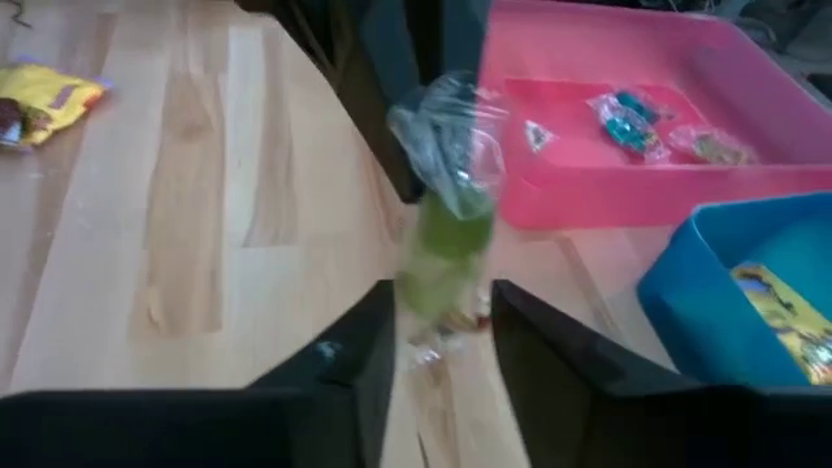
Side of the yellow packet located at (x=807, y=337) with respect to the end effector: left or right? I'm going with right.
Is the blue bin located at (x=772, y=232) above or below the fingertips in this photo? The blue bin located at (x=772, y=232) appears above the fingertips in the photo.
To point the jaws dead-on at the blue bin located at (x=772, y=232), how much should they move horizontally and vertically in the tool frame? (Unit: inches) To center the blue bin located at (x=772, y=232) on the tool axis, the gripper moves 8.8in to the right and 1.6in down.
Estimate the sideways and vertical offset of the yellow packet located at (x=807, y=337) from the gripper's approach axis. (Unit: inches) Move the gripper 7.3in to the right and 2.6in down.
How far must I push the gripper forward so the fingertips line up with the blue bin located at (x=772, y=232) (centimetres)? Approximately 16.1cm.
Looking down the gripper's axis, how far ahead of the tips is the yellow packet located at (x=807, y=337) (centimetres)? 8.1cm forward.
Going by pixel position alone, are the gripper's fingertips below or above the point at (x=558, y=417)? In the photo, the gripper's fingertips are above the point at (x=558, y=417).
